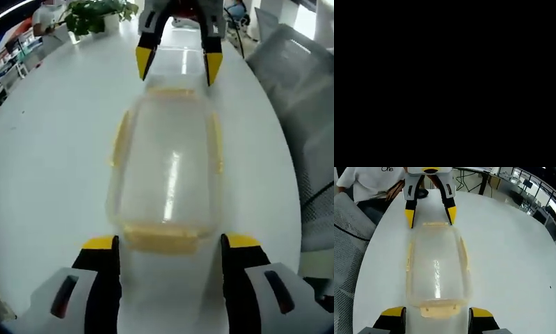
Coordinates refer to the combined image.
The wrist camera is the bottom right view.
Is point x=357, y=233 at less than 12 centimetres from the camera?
no

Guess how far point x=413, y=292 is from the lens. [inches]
6 inches

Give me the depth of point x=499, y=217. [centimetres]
33 centimetres

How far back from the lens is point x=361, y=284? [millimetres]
132 millimetres

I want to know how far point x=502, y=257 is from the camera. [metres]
0.21 metres

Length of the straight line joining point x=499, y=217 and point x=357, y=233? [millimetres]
481 millimetres

